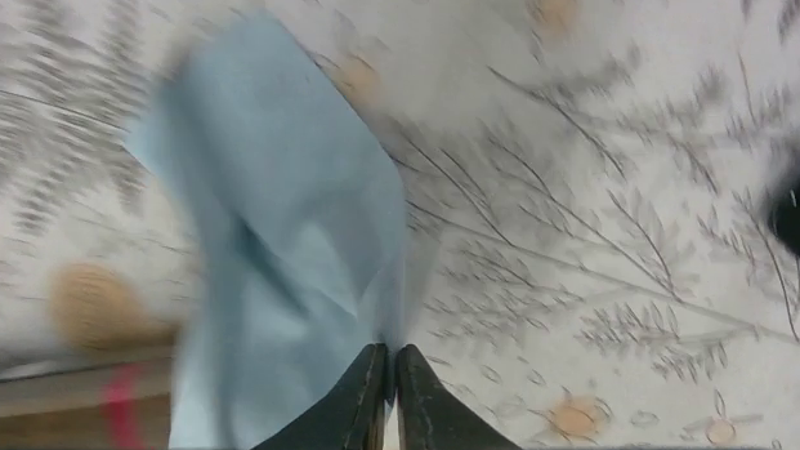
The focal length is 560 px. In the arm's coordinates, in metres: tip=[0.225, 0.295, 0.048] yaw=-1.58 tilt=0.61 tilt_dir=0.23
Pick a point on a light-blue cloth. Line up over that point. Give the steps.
Light-blue cloth: at (257, 145)
Going straight down, the gripper lands at: (412, 304)
Offset right in the image ≈ -0.049 m
Offset up in the image ≈ 0.054 m
Image right, in the arm's axes = (cos(yaw), sin(yaw)) = (cos(-1.58), sin(-1.58)) = (-0.009, -1.000)
Image up, in the arm's axes = (-sin(yaw), cos(yaw)) = (1.000, -0.009)
Move = offset right × image right + offset up × image up = -0.049 × (-0.009, -1.000) + 0.054 × (1.000, -0.009) = (0.054, 0.049) m
Target = tip + move = (0.225, 0.295) + (0.054, 0.049) = (0.279, 0.344) m
Length of the move = √(0.054² + 0.049²) = 0.073 m
Lined up to begin with (within 0.02 m)? 0.073 ≥ 0.02, so no
